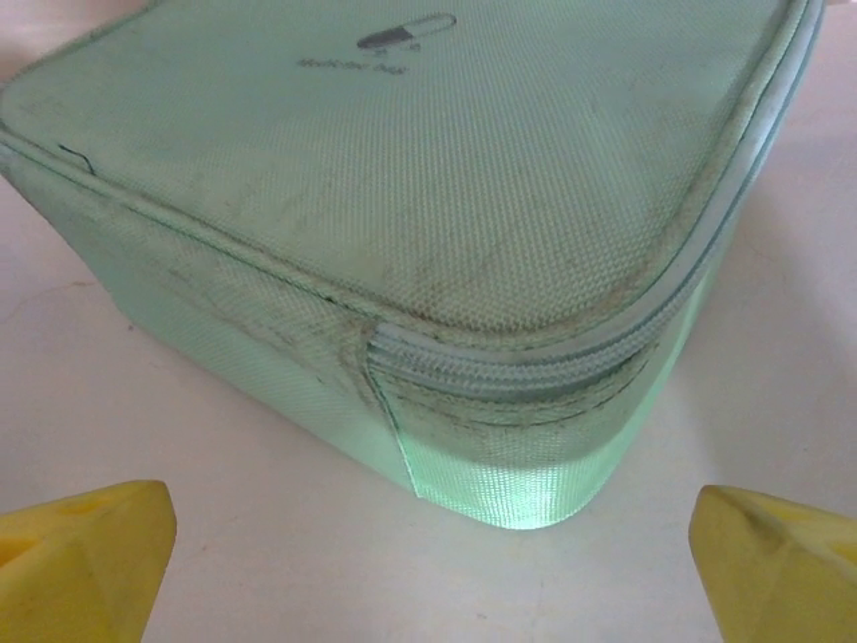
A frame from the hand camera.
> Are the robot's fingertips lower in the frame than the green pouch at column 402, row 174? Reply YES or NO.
YES
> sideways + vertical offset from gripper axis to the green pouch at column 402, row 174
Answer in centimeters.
left: 1, up: 5
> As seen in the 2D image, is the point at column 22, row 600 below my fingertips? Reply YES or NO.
YES
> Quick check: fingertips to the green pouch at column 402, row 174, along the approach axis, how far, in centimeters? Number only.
7
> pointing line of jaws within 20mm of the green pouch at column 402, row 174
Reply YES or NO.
NO
